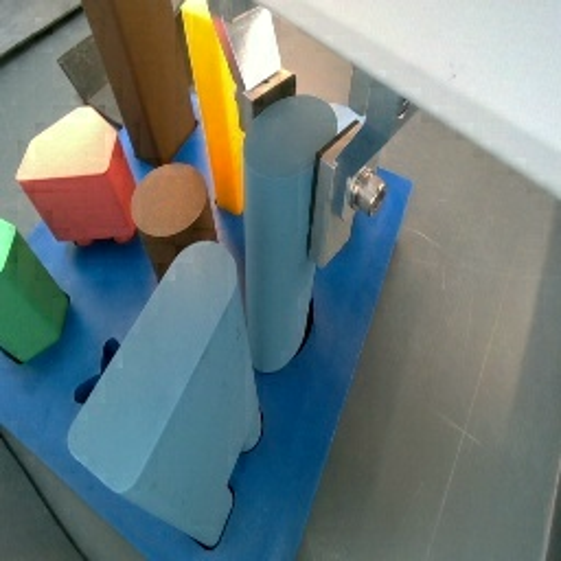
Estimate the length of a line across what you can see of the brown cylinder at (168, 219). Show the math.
Physical span ~ 3.7 cm
Edge pixels: (138, 231), (210, 203)
Span in pixels = sqrt((210 - 138)**2 + (231 - 203)**2) = 77 px
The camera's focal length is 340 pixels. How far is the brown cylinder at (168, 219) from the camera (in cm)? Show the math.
Distance from the camera = focal length * physical span / span in pixels = 340 * 3.7 / 77 = 16.3 cm
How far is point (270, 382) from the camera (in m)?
0.187
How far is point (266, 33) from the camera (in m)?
0.132
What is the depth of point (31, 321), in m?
0.186
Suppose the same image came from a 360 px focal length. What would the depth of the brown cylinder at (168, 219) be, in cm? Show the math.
Distance from the camera = focal length * physical span / span in pixels = 360 * 3.7 / 77 = 17.3 cm
